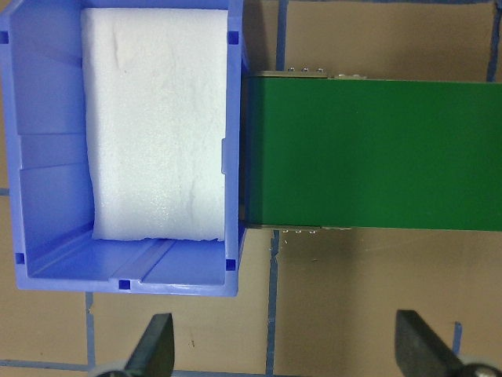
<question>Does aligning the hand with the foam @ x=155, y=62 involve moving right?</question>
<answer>no</answer>
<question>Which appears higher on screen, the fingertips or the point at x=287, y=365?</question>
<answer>the fingertips</answer>
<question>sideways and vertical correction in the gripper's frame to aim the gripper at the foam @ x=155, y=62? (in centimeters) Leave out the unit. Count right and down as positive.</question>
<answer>[-12, -17]</answer>
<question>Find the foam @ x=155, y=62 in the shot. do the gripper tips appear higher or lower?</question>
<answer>lower</answer>
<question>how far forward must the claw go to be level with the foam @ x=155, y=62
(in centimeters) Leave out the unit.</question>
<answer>25</answer>
